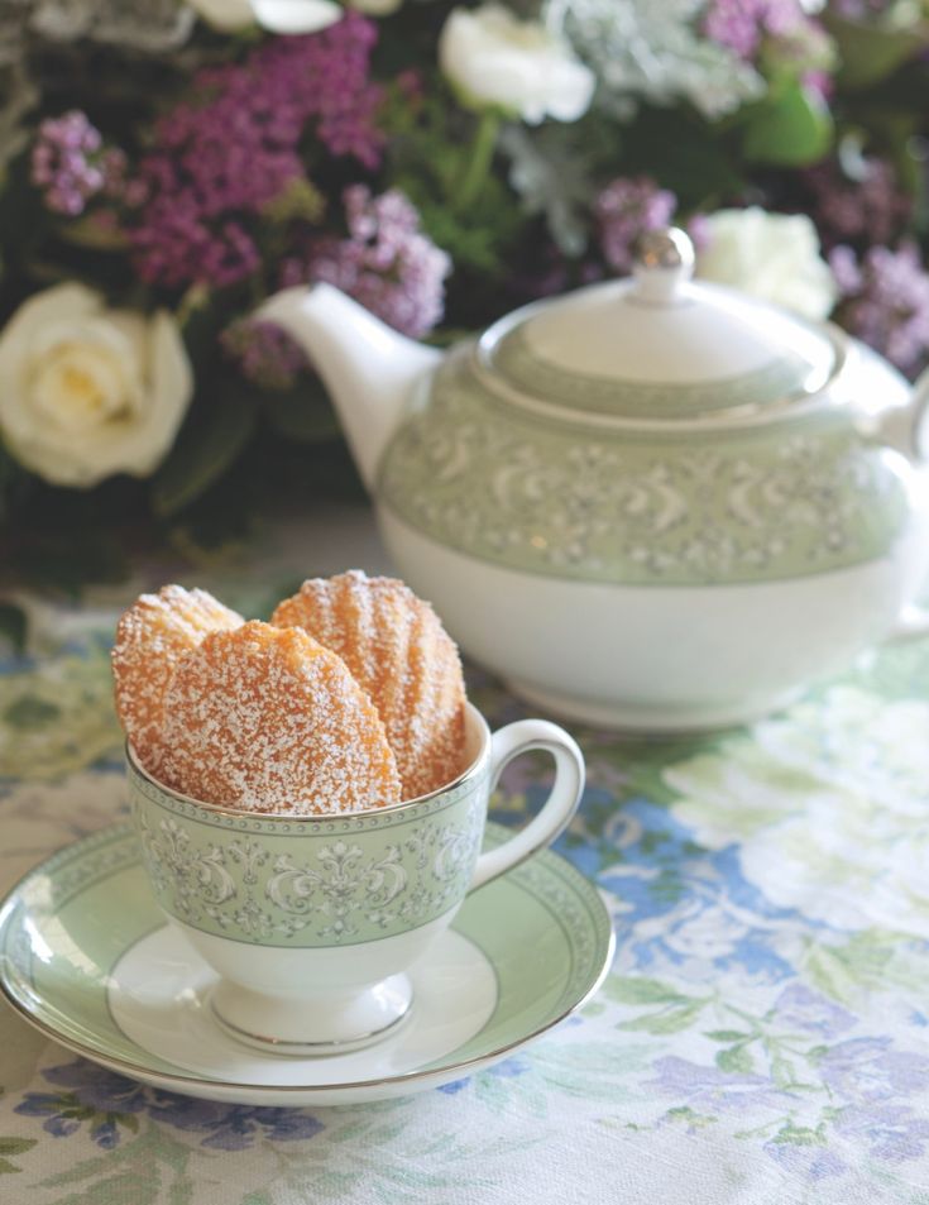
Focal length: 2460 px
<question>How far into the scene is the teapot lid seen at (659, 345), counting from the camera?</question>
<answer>75.9 cm</answer>
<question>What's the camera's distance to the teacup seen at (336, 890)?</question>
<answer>56.5 cm</answer>
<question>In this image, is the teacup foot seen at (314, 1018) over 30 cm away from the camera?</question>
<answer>Yes</answer>
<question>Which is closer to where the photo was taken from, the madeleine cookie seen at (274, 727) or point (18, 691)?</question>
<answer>The madeleine cookie seen at (274, 727)</answer>
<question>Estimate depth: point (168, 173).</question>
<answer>85.8 cm</answer>
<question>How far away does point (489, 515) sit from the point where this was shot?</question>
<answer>75.3 cm</answer>
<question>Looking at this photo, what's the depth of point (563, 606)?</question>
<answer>74.4 cm</answer>
